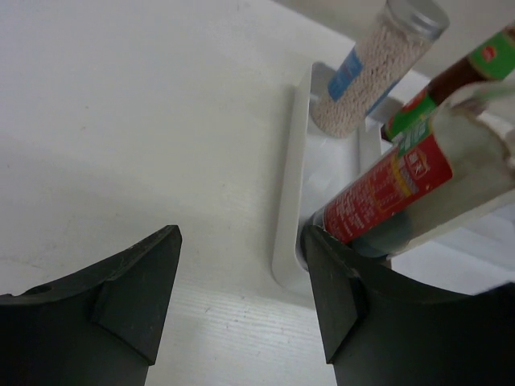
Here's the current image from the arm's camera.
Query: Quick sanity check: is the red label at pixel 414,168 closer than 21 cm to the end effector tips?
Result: yes
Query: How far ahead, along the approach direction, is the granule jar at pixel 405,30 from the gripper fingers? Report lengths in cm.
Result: Roughly 19.8 cm.
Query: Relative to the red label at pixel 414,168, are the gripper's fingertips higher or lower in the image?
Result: In the image, the gripper's fingertips appear lower than the red label at pixel 414,168.
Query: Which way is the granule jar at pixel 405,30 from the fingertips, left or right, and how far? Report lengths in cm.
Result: Roughly 13.6 cm to the right.
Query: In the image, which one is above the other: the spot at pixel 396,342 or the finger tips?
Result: In the image, the finger tips are above the spot at pixel 396,342.
